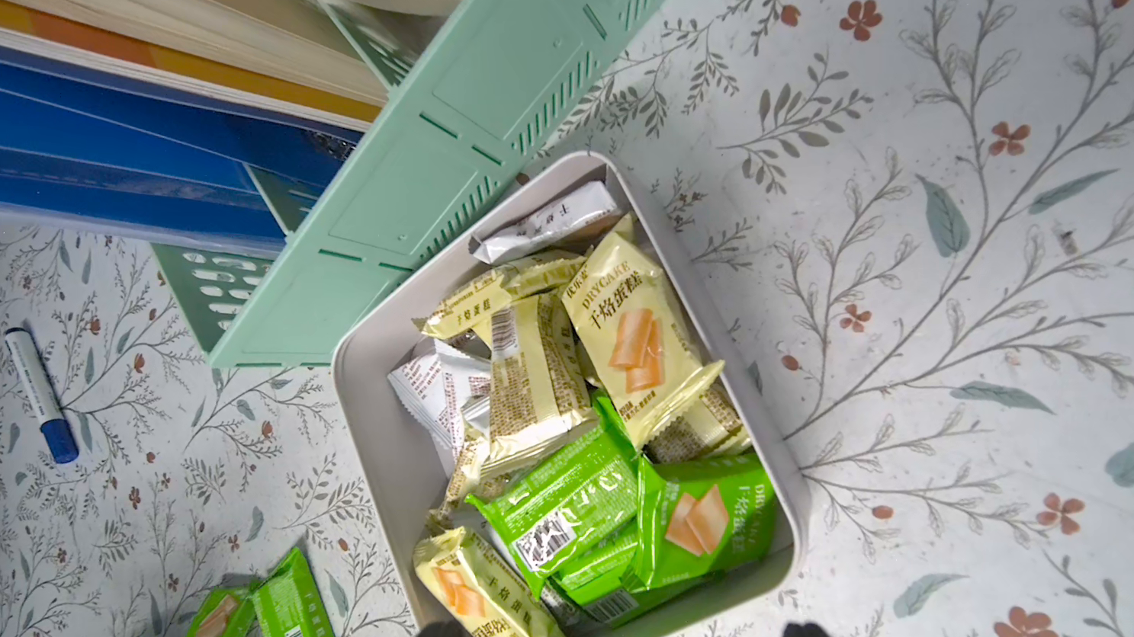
The physical width of the pale yellow packet near 651,368 comes out to 45 millimetres.
Seen from the camera, of the box near 407,472 and the pale yellow packet near 651,368 the further one is the box.
The longest measurement of the pale yellow packet near 651,368 is around 75 millimetres.
